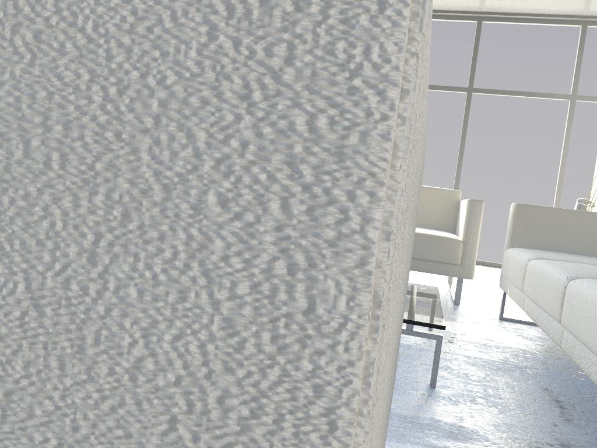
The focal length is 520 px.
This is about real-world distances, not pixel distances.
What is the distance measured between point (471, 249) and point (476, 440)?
1772 millimetres

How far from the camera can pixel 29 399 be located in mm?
184

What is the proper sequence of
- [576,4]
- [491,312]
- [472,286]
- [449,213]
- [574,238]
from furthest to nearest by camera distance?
[576,4] → [472,286] → [449,213] → [491,312] → [574,238]

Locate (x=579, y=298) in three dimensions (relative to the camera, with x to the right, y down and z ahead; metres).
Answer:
(0.72, 0.19, 1.32)

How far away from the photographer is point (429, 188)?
344 cm

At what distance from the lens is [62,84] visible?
18 cm

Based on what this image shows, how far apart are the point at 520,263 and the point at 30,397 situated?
2.18 metres

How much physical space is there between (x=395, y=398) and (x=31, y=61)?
1344 millimetres

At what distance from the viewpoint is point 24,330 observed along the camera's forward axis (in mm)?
184

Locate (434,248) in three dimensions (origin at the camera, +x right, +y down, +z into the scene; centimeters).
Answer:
(75, 14, 285)

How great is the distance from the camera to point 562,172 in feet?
16.5

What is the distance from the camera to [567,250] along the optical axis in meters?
2.51

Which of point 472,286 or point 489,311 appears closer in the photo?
point 489,311

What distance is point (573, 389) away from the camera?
1624 mm

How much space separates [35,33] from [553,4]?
5518mm

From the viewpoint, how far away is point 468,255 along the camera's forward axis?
2826 mm

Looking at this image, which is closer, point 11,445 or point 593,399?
point 11,445

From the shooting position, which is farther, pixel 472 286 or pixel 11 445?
pixel 472 286

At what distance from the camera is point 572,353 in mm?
1367

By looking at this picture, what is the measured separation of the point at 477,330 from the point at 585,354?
3.43 ft

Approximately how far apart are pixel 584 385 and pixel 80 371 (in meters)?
1.87

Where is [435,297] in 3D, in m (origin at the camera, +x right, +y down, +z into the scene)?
(0.50, 0.27, 1.89)

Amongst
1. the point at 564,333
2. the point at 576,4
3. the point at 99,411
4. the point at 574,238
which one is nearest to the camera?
the point at 99,411
